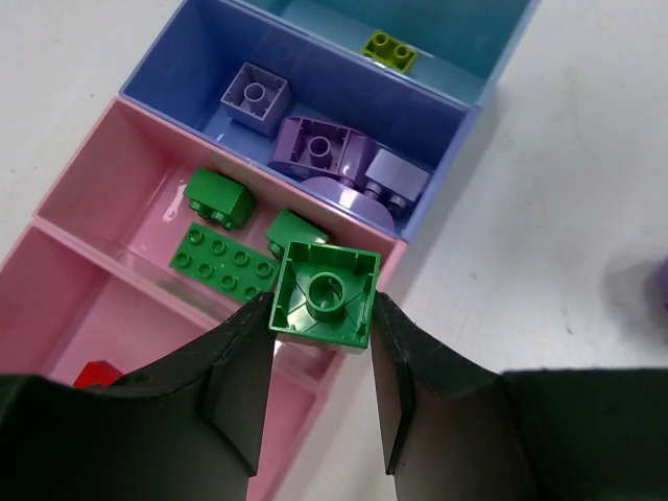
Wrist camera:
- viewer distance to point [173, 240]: 262 millimetres
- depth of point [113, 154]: 221 millimetres
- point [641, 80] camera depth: 270 millimetres
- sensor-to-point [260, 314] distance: 120 millimetres
